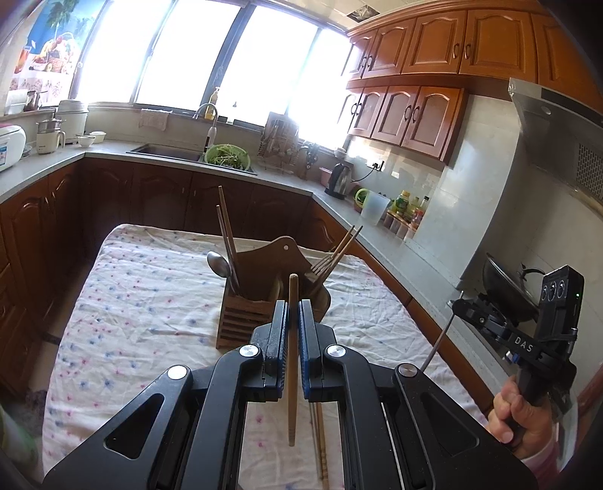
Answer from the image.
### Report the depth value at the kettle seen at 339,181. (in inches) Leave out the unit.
57.9

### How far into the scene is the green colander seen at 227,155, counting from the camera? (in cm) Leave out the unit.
140.2

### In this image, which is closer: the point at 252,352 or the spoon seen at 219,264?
point at 252,352

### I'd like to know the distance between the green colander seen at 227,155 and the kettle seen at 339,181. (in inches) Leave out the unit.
29.9

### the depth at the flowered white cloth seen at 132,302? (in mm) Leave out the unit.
337

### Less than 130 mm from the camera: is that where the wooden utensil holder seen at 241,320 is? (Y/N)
N

